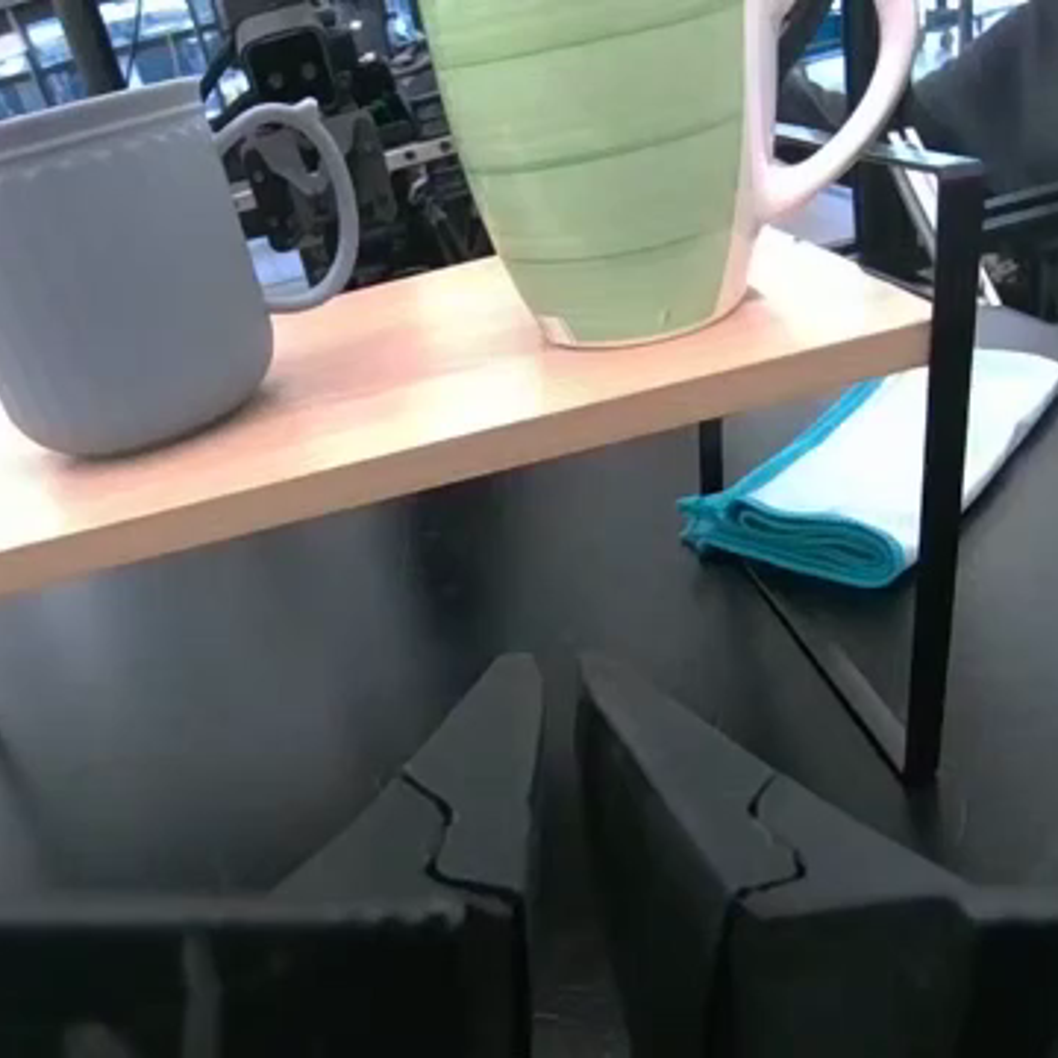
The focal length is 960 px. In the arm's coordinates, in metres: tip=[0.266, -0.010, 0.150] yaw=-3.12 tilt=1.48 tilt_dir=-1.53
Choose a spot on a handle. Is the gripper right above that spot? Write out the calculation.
Handle: at (794, 180)
Going straight down, the gripper lands: below the image
Offset right in the image: about 0.083 m
Offset up in the image: about 0.176 m
Image right, in the arm's axes = (cos(yaw), sin(yaw)) = (cos(-3.12), sin(-3.12)) = (-1.000, -0.022)
Image up, in the arm's axes = (-sin(yaw), cos(yaw)) = (0.022, -1.000)
Move = offset right * image right + offset up * image up = 0.083 * (-1.000, -0.022) + 0.176 * (0.022, -1.000) = (-0.079, -0.178) m
Target = tip + move = (0.266, -0.010) + (-0.079, -0.178) = (0.187, -0.188) m
Length of the move = sqrt((-0.079)^2 + (-0.178)^2) = 0.195 m
Lined up (within 0.02 m)? 0.195 >= 0.02, so no
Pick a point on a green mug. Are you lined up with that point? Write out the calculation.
Green mug: at (612, 92)
Going straight down, the gripper lands: below the image
Offset right in the image: about 0.035 m
Offset up in the image: about 0.148 m
Image right, in the arm's axes = (cos(yaw), sin(yaw)) = (cos(-3.12), sin(-3.12)) = (-1.000, -0.022)
Image up, in the arm's axes = (-sin(yaw), cos(yaw)) = (0.022, -1.000)
Move = offset right * image right + offset up * image up = 0.035 * (-1.000, -0.022) + 0.148 * (0.022, -1.000) = (-0.032, -0.149) m
Target = tip + move = (0.266, -0.010) + (-0.032, -0.149) = (0.234, -0.159) m
Length of the move = sqrt((-0.032)^2 + (-0.149)^2) = 0.152 m
Lined up (within 0.02 m)? 0.152 >= 0.02, so no
